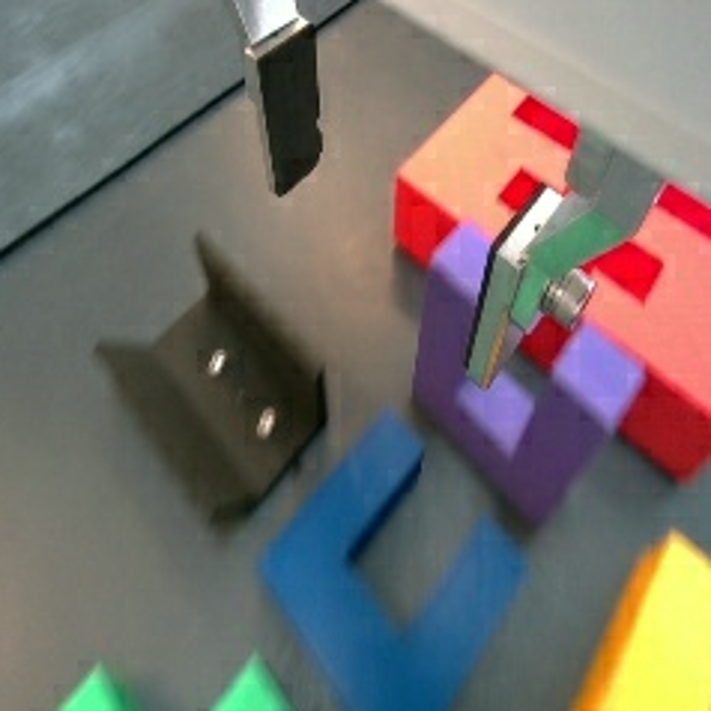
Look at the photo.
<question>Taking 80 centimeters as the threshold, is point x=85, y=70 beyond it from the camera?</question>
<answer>nope</answer>
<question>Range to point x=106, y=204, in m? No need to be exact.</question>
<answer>0.39</answer>
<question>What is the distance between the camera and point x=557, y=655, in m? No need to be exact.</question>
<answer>0.24</answer>
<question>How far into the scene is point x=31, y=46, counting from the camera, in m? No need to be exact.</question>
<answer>0.37</answer>
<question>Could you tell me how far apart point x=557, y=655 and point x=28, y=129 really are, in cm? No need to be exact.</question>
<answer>47</answer>
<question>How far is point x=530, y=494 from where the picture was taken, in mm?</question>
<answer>257</answer>
